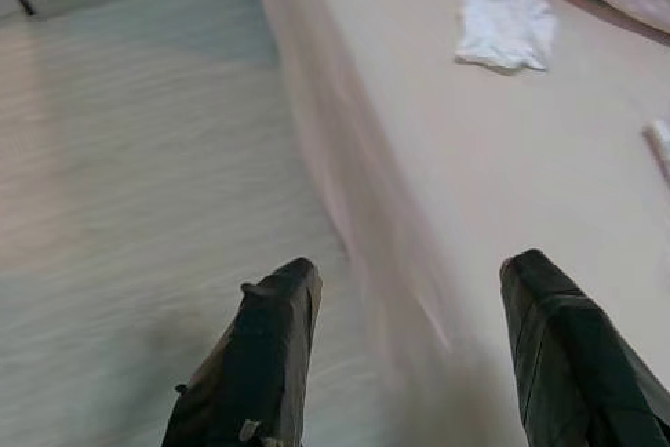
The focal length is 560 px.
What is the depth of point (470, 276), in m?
0.324
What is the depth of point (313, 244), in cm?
83.6
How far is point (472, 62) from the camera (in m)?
0.407
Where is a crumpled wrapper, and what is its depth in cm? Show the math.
Pixel: (503, 31)
Endpoints: (460, 26), (555, 36)
Size in pixels = √((555 − 460)² + (36 − 26)²) = 96 px
Physical size ≈ 6.9 cm
Distance from the camera = focal length × physical size ÷ size in pixels = 560 × 6.9 ÷ 96 = 40.2 cm
